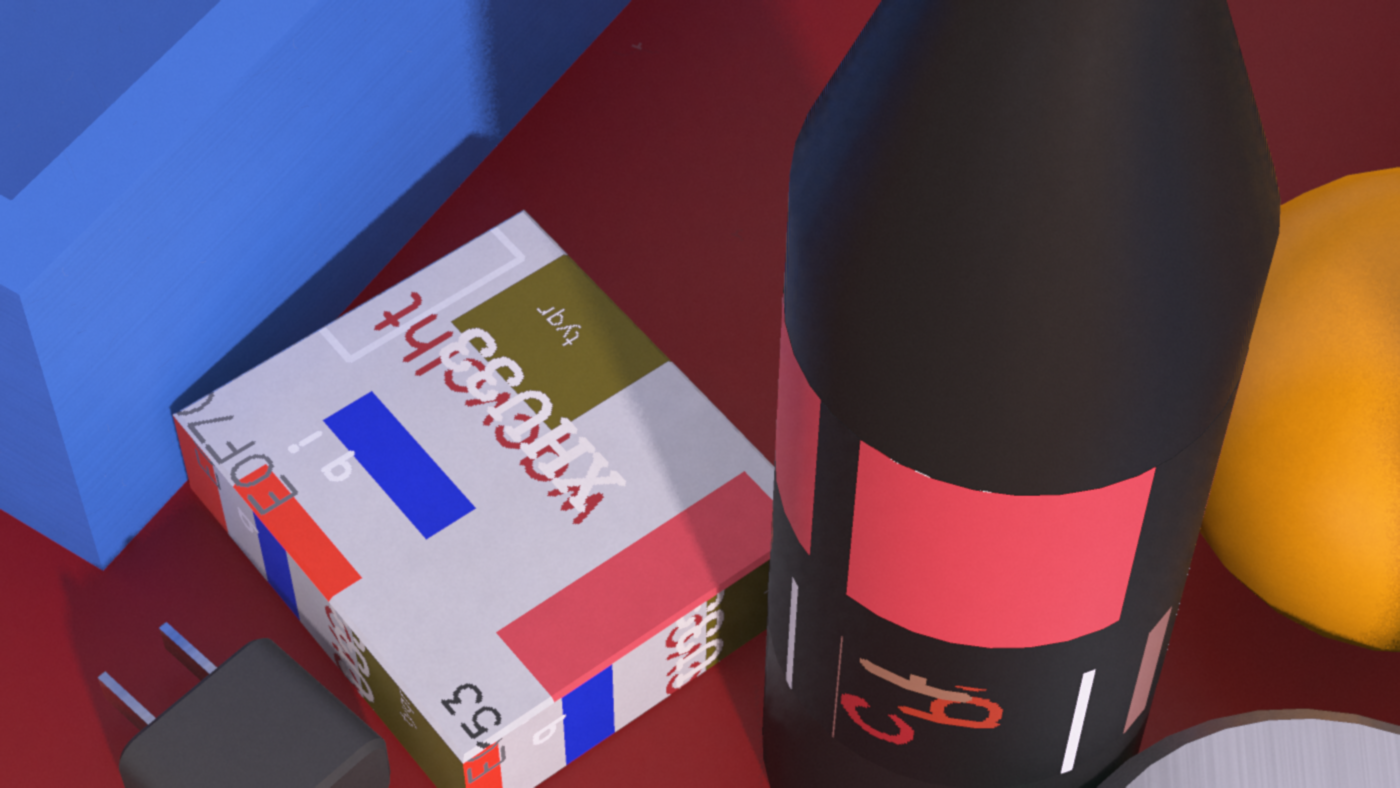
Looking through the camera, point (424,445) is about 46 centimeters away.
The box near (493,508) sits 45 centimeters from the camera.
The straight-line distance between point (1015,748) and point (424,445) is 12 centimeters.
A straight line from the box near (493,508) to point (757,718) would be 5 centimeters long.
